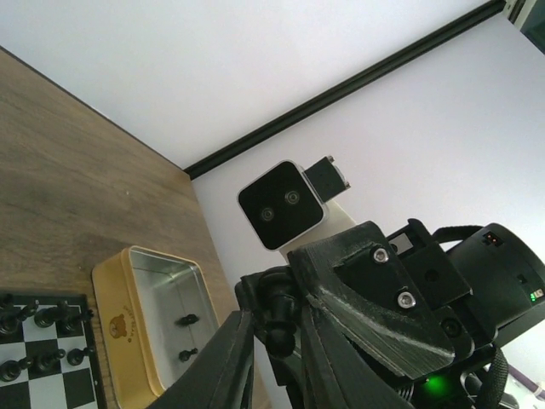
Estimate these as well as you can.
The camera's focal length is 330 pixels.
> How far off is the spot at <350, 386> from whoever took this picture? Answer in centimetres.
roughly 5.5 centimetres
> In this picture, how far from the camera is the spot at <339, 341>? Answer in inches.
roughly 2.8 inches
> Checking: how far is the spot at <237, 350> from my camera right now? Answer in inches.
roughly 2.7 inches
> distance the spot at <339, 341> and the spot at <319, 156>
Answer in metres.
roughly 0.845 metres
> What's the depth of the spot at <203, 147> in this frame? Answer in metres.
roughly 0.913 metres
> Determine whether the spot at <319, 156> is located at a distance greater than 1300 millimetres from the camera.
no
